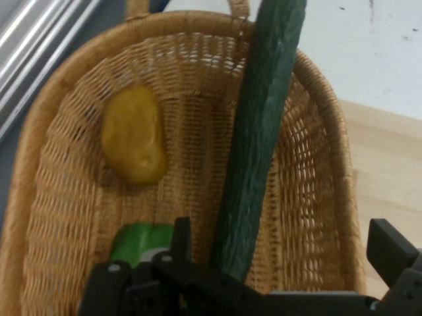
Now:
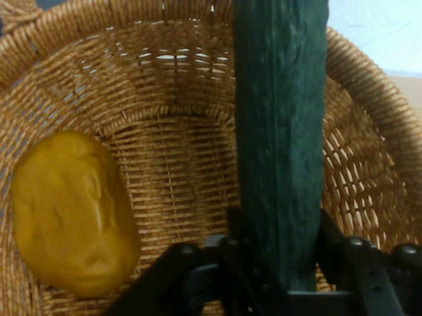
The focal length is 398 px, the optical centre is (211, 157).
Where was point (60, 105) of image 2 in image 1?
[135, 75]
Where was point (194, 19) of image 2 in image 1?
[230, 37]
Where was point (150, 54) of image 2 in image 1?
[197, 55]
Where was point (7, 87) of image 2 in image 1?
[113, 54]
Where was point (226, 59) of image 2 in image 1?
[242, 67]
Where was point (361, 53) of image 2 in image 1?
[316, 68]
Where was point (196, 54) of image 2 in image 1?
[225, 61]
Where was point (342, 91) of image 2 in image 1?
[305, 91]
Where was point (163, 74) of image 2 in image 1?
[202, 71]
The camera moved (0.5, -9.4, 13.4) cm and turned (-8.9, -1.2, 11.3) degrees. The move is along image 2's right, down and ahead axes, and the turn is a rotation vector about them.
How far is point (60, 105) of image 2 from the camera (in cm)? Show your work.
In image 1: (135, 75)
Lens distortion: small
Corrected for the turn = (135, 75) rotated by (8.9, 1.2, -11.3) degrees = (119, 25)
Shift in y = 25 - 105 = -80 px
Pixels from centre = 25 - 157 = -132 px
Depth = (focal length * move down - pixels from centre * move ahead) / shift = (398 * (-9.4) - (-132) * 13.4) / (-80) = (-3741.2 - (-1768.8)) / (-80) = -1972.4 / (-80) = 24.7 cm
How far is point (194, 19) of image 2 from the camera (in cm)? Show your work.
In image 1: (230, 37)
Lens distortion: small
Corrected for the turn = (230, 37) rotated by (8.9, 1.2, -11.3) degrees = (208, -36)
Shift in y = -36 - 19 = -55 px
Pixels from centre = -36 - 157 = -193 px
Depth = (focal length * move down - pixels from centre * move ahead) / shift = (398 * (-9.4) - (-193) * 13.4) / (-55) = (-3741.2 - (-2586.2)) / (-55) = -1155 / (-55) = 21.0 cm
